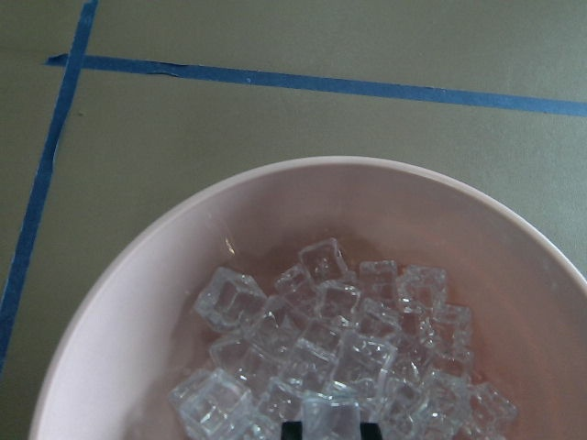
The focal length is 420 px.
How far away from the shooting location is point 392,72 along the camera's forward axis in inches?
11.07

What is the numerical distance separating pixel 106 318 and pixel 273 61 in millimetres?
196

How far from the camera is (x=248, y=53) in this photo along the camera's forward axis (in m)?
0.28

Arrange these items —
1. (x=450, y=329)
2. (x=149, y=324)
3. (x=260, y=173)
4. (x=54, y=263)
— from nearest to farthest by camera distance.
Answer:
(x=260, y=173), (x=149, y=324), (x=450, y=329), (x=54, y=263)

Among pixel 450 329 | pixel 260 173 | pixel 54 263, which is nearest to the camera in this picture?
pixel 260 173

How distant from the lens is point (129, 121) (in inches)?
10.49

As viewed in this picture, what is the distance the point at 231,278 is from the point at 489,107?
201mm

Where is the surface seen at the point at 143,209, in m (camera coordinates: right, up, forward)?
(-0.090, 0.005, 0.252)

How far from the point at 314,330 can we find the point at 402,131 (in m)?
0.14

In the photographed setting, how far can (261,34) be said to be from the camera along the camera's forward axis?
0.29 meters

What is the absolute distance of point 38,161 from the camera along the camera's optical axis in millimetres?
258

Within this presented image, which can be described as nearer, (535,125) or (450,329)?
(450,329)

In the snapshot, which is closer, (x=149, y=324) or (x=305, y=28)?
(x=149, y=324)

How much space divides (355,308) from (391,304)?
0.059ft

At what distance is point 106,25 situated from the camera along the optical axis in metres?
0.28

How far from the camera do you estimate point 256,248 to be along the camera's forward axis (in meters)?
0.20

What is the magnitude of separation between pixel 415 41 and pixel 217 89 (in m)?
0.14

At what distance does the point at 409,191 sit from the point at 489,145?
13.3 cm

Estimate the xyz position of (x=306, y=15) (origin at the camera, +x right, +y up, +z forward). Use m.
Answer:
(0.008, 0.140, 0.291)

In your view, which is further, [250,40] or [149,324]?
[250,40]

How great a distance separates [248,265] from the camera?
0.684 feet

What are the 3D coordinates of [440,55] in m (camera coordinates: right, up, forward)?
(0.099, 0.110, 0.286)

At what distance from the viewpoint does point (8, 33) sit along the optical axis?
0.919 ft
